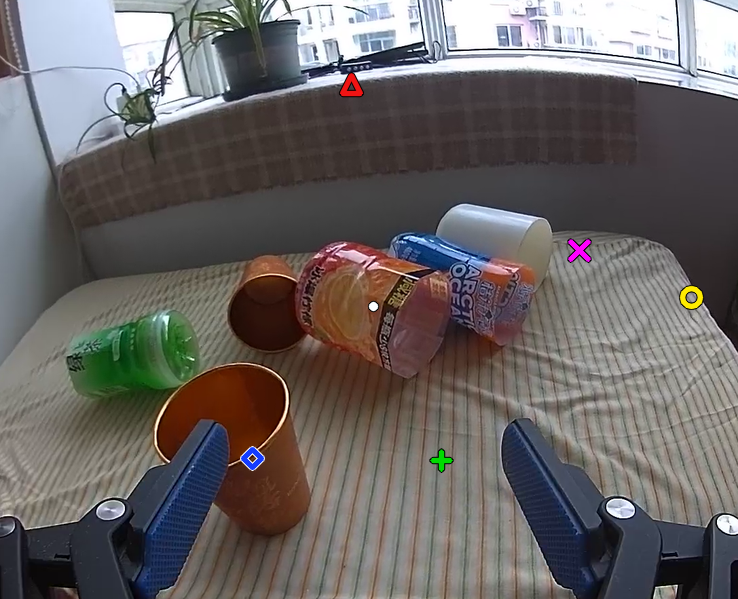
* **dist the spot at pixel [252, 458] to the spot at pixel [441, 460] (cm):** 12
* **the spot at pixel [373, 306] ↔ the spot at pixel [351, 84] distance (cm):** 35
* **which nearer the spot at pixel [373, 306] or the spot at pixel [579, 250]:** spot at pixel [373, 306]
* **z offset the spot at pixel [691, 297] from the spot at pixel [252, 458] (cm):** 15
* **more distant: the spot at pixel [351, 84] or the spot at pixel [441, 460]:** spot at pixel [351, 84]
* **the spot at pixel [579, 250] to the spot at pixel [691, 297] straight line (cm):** 14
